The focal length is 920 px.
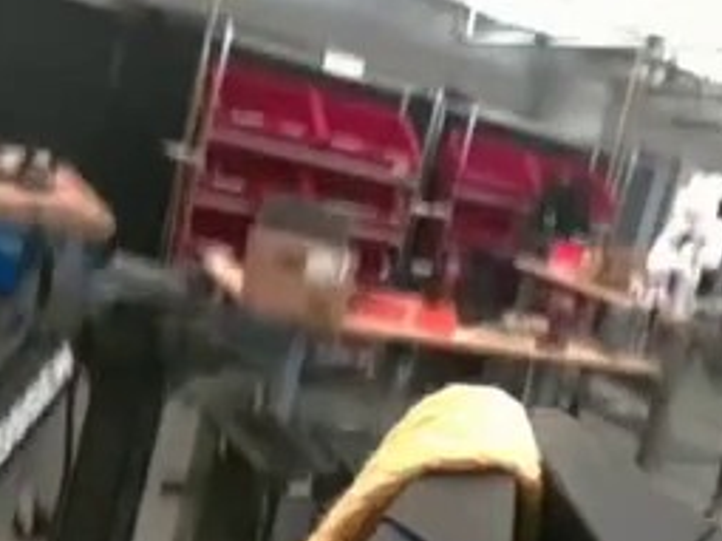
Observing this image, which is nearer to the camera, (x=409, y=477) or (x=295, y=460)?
(x=409, y=477)

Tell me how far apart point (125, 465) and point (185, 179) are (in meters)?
4.076

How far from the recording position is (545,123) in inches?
209.50

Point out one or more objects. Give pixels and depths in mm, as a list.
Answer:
- towel (437, 446): 89 mm

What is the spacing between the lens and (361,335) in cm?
312.7

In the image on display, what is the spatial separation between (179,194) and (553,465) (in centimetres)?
461.4

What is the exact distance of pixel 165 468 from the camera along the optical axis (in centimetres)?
333.0

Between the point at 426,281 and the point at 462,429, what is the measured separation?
12.137ft

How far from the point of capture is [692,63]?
5.173 m

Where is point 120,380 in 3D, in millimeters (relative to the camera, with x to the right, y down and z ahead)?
(-148, 69, 576)

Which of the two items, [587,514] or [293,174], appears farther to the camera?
[293,174]

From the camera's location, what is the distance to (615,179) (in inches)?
207.06

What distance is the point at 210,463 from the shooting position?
2.566m

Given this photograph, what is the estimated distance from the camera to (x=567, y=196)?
5.189 metres

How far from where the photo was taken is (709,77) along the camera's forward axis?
5.194m

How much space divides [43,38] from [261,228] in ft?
6.442

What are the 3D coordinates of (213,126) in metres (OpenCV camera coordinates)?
(-0.702, -0.697, 4.493)

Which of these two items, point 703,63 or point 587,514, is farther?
point 703,63
